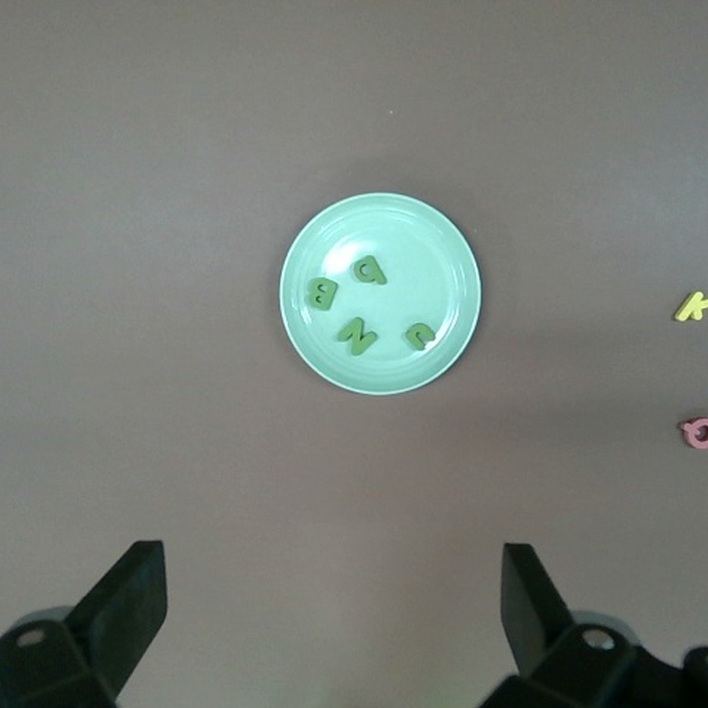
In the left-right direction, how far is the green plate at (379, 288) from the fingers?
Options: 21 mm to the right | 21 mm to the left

21 mm to the right

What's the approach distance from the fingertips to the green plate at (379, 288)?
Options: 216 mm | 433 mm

433 mm

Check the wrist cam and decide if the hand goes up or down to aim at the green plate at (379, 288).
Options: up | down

up

